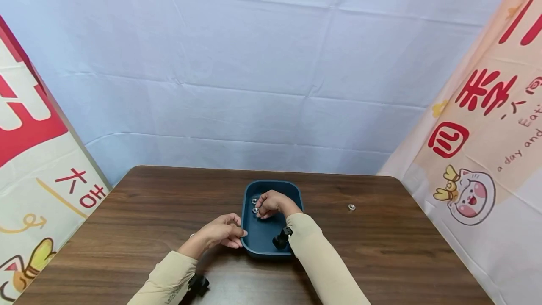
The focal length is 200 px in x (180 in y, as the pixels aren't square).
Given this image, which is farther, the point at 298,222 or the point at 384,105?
the point at 384,105

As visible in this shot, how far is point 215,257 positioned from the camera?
1.646ft

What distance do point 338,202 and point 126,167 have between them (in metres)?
0.765

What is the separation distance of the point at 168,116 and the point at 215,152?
0.198 m

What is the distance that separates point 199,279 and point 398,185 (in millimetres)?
721

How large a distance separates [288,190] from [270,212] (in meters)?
0.100

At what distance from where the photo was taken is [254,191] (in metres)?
0.626

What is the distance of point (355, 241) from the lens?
1.792ft

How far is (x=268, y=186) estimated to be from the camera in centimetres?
63.1

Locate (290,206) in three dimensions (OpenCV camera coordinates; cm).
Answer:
(6.0, 14.7, 49.0)

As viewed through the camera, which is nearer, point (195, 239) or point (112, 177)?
point (195, 239)

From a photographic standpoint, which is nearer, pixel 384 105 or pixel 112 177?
pixel 384 105

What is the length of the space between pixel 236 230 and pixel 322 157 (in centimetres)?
41.6

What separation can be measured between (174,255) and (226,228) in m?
0.111

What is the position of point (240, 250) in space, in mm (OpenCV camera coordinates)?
(-65, 279, 517)

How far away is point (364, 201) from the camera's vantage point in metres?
0.675

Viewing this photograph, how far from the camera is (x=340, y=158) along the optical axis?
72.5 cm

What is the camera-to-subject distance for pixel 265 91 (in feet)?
1.802

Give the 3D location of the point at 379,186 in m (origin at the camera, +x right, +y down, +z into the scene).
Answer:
(0.416, 0.138, 0.740)

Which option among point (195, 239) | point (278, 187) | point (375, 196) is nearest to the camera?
point (195, 239)

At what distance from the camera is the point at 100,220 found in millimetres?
572

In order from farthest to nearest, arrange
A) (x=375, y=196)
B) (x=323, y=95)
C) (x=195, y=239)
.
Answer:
(x=375, y=196), (x=323, y=95), (x=195, y=239)

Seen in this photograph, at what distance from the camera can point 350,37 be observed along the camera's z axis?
0.458m
